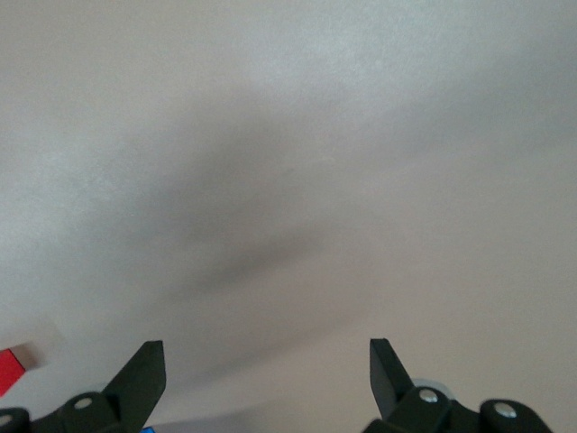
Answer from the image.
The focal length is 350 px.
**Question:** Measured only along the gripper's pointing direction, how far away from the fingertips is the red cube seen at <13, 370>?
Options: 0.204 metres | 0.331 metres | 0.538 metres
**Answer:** 0.204 metres

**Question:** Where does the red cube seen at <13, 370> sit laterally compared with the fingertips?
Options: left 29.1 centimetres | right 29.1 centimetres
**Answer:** left 29.1 centimetres

